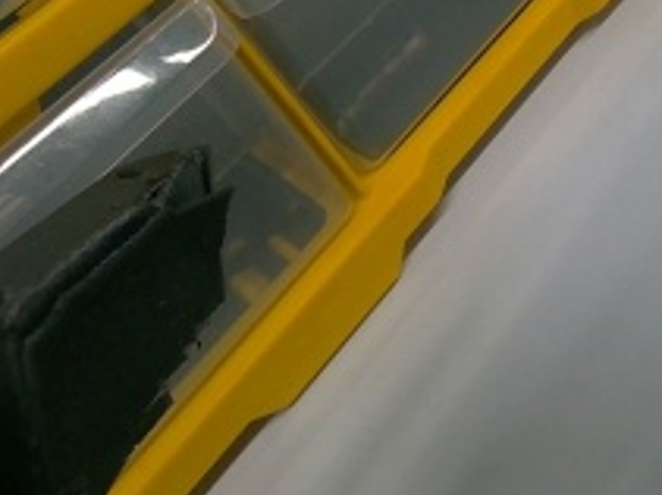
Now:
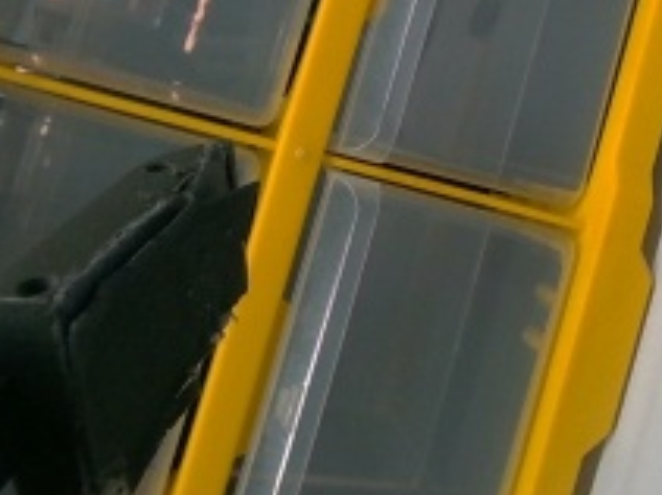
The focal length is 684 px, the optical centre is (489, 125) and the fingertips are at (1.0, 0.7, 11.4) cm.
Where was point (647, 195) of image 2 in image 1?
[436, 194]
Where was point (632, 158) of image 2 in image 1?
[441, 154]
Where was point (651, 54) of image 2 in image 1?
[496, 79]
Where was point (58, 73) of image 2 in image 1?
out of view
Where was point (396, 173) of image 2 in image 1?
[248, 42]
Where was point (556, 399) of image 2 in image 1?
[255, 353]
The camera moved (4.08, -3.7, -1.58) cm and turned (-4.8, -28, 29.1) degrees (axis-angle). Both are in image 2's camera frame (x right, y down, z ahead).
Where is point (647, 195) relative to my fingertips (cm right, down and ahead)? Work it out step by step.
In image 1: (436, 194)
Lens distortion: small
With the camera's turn undone = (436, 194) rotated by (4.8, 28, -29.1) degrees = (802, 70)
Parallax in x = 802 − 647 = 155 px
Pixels from centre = 802 − 489 = 313 px
Depth = (focal length × move right − pixels from centre × move ahead) / parallax = (684 × 4.08 − 313 × (-1.58)) / 155 = (2790.72 − (-494.54)) / 155 = 3285.26 / 155 = 21.2 cm
Right of the camera = (x − centre x) × depth / focal length = (647 − 489) × 21.2 / 684 = 4.9 cm
Down from the camera = (y − centre y) × depth / focal length = (195 − 125) × 21.2 / 684 = 2.2 cm
Offset = (right, down, depth) − fingertips = (4.9, 2.2, 21.2) − (1.0, 0.7, 11.4) = (3.9, 1.5, 9.8) cm
Between the fingers? no
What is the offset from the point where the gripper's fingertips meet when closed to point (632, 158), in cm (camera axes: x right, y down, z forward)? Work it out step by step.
In image 1: (441, 154)
Lens distortion: small
With the camera's turn undone = (441, 154) rotated by (4.8, 28, -29.1) degrees = (785, 29)
Parallax in x = 785 − 632 = 153 px
Pixels from centre = 785 − 489 = 296 px
Depth = (focal length × move right − pixels from centre × move ahead) / parallax = (684 × 4.08 − 296 × (-1.58)) / 153 = (2790.72 − (-467.68)) / 153 = 3258.4 / 153 = 21.3 cm
Right of the camera = (x − centre x) × depth / focal length = (632 − 489) × 21.3 / 684 = 4.5 cm
Down from the camera = (y − centre y) × depth / focal length = (158 − 125) × 21.3 / 684 = 1.0 cm
Offset = (right, down, depth) − fingertips = (4.5, 1.0, 21.3) − (1.0, 0.7, 11.4) = (3.5, 0.3, 9.9) cm
Between the fingers? no
